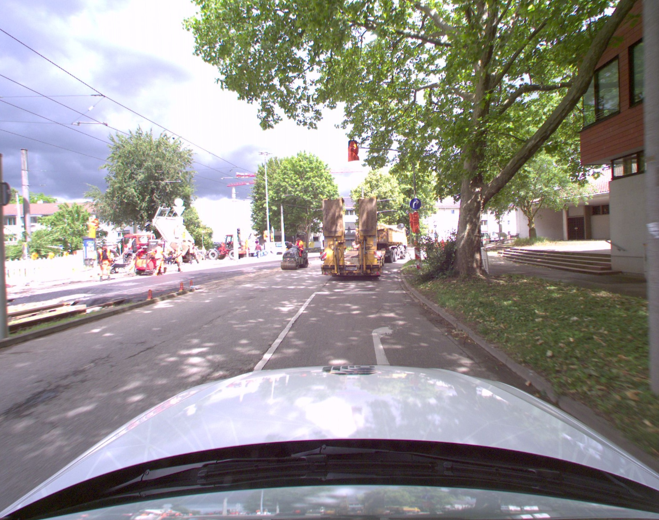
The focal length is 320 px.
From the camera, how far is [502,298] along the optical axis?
687 cm

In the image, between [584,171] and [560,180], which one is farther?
[560,180]

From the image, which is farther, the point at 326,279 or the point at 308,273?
the point at 308,273

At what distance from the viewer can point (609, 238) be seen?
36.6ft

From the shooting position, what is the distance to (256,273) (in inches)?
696

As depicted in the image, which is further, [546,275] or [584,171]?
[584,171]

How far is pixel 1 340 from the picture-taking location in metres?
5.91

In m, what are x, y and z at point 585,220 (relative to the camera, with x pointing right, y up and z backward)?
(26.89, 4.09, -32.54)

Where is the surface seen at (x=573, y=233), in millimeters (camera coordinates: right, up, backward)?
(26595, 2837, -33909)

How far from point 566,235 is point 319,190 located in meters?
28.0

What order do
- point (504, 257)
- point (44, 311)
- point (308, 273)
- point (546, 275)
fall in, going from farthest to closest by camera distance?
1. point (504, 257)
2. point (308, 273)
3. point (546, 275)
4. point (44, 311)

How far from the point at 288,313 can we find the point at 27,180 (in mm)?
26469

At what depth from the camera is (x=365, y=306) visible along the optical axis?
26.6 feet

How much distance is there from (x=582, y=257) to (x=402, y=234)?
15799mm

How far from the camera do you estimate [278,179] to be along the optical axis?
1768 inches

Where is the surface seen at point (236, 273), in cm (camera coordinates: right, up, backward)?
(-519, -72, -1843)

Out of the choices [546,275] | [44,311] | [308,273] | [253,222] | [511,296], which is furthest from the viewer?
[253,222]

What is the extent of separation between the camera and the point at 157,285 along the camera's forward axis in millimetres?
13748

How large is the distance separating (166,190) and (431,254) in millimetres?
52680

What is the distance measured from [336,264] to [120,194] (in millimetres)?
43162

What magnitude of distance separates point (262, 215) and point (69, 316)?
42.7 metres

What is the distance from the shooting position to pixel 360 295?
9707mm

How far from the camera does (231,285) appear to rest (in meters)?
12.9
